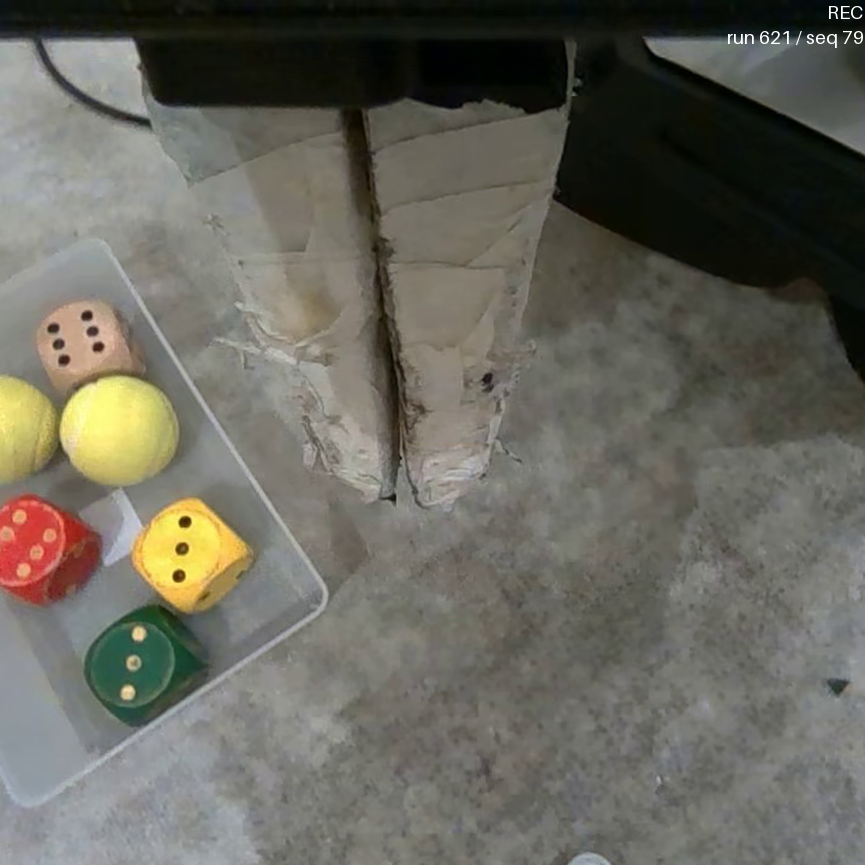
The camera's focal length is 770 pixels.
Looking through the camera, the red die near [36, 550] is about 42.3 cm away.
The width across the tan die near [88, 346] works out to 5.4 cm.
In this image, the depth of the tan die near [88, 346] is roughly 45.8 cm.
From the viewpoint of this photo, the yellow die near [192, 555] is 41.9 cm away.
